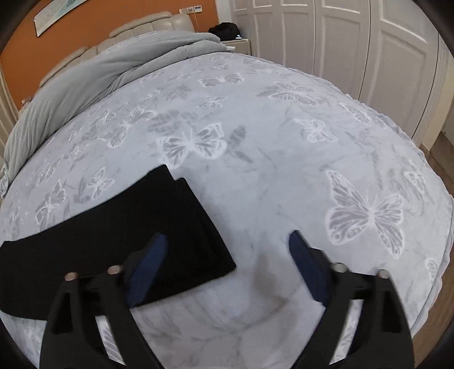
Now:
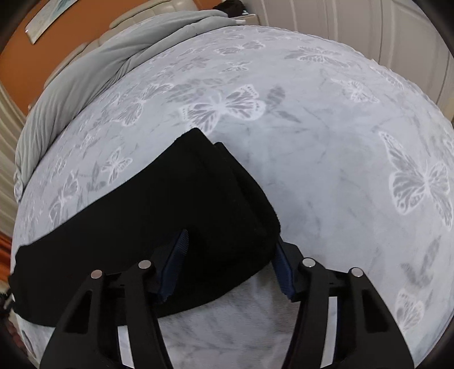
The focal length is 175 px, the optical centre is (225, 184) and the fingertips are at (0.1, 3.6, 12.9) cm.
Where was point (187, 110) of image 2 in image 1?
[163, 142]
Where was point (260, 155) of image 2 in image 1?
[213, 190]
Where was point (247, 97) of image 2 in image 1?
[213, 136]
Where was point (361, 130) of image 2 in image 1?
[308, 170]
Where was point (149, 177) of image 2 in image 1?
[125, 200]
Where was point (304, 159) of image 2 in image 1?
[248, 196]
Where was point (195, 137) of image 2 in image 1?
[162, 173]
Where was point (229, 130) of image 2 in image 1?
[192, 166]
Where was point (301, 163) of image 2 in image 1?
[245, 199]
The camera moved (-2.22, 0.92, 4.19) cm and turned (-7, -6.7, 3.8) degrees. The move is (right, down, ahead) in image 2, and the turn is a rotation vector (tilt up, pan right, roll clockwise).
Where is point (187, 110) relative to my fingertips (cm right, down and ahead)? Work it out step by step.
Match in image 1: (163, 142)
Lens distortion: too large to triangulate
Depth by eye ~ 22.7 cm
Right of the camera ~ -5.4 cm
Down from the camera ~ -10.4 cm
Offset = (right, down, depth) - fingertips = (-5.4, -10.4, 22.7) - (0.1, 3.6, 12.9) = (-5.5, -14.0, 9.8) cm
Between the fingers? no
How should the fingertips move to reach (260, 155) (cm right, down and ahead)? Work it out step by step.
Match in image 1: (213, 190)
Lens distortion: small
Without the rotation = (213, 190) rotated by (7, 6.7, -3.8) degrees = (233, 169)
Disparity in x = 233 - 260 = -27 px
Pixels from centre = 233 - 225 = 8 px
Depth = (focal length * move right - pixels from centre * move ahead) / disparity = (175 * (-2.22) - 8 * 4.19) / (-27) = (-388.5 - 33.52) / (-27) = -422.02 / (-27) = 15.6 cm
Right of the camera = (x - centre x) * depth / focal length = (260 - 225) * 15.6 / 175 = 3.1 cm
Down from the camera = (y - centre y) * depth / focal length = (155 - 184) * 15.6 / 175 = -2.6 cm
Offset = (right, down, depth) - fingertips = (3.1, -2.6, 15.6) - (0.1, 3.6, 12.9) = (3.0, -6.2, 2.7) cm
Between the fingers? no
